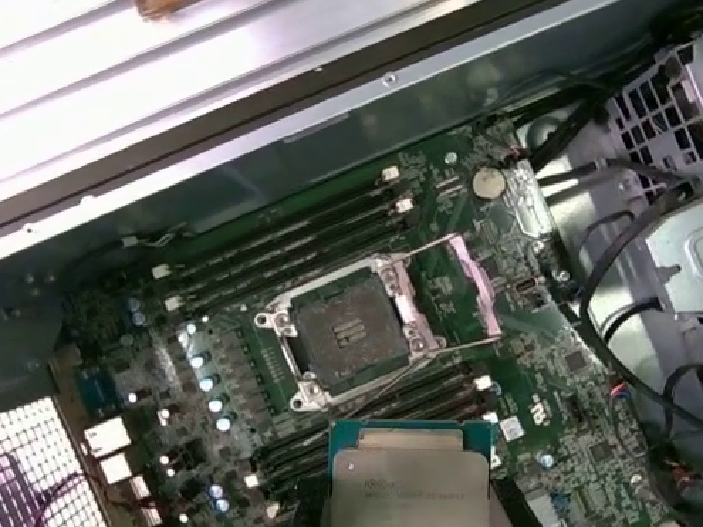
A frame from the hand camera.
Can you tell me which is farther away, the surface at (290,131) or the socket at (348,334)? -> The socket at (348,334)
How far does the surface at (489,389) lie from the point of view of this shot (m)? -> Roughly 0.328 metres
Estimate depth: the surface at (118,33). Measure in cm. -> Roughly 37.9 centimetres
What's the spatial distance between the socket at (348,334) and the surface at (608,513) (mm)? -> Roughly 197 millimetres
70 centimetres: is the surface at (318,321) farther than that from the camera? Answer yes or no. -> No
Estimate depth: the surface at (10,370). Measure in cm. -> Roughly 26.9 centimetres
